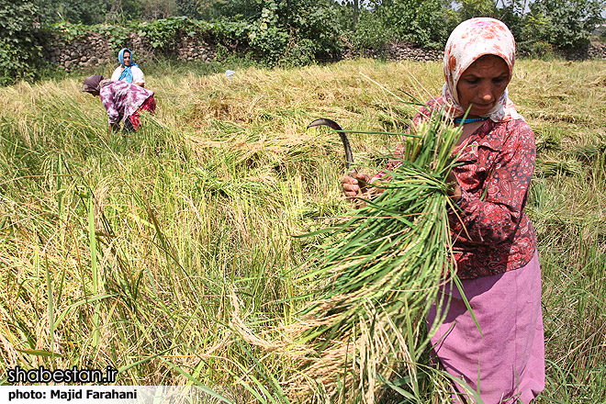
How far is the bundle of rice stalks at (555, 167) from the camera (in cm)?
313.1
